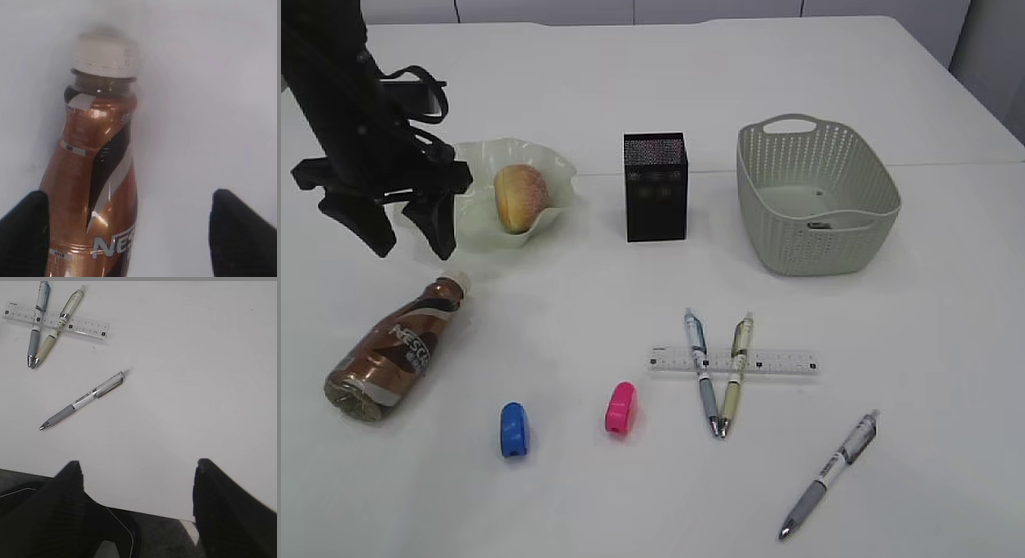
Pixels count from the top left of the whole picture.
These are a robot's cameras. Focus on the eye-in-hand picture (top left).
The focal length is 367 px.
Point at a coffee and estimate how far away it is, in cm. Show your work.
Position in the image: (96, 199)
Edges: (45, 171), (134, 174)
Size in pixels = √((134 − 45)² + (174 − 171)²) = 89 px
Physical size ≈ 4.7 cm
Distance = focal length × physical size ÷ size in pixels = 367 × 4.7 ÷ 89 = 19.4 cm
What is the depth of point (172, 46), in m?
0.213
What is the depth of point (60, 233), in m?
0.184
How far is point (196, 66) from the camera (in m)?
0.217
